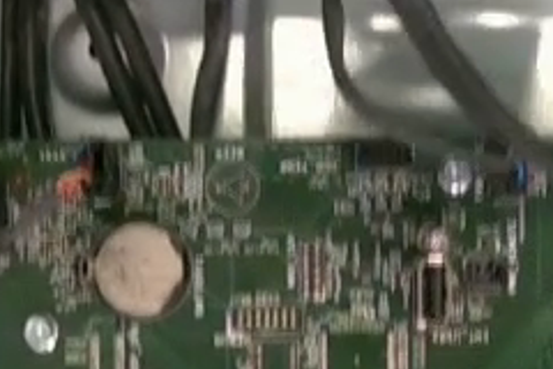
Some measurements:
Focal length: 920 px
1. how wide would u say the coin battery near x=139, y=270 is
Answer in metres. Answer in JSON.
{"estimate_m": 0.022}
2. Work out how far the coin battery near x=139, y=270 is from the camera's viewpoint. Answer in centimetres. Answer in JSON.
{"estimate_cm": 20.3}
